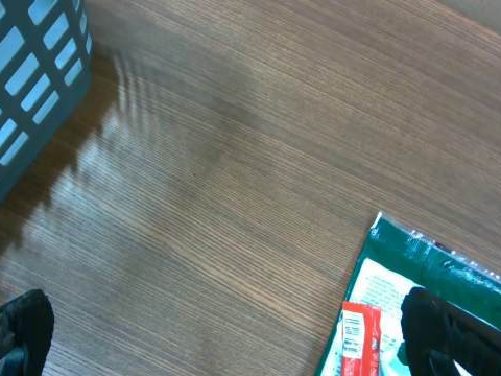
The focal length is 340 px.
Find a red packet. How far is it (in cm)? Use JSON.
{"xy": [361, 332], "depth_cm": 27.3}
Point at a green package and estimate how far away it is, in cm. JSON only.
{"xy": [403, 261], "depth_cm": 29.3}
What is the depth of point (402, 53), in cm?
35.7
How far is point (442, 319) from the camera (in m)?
0.078
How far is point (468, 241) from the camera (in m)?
0.307
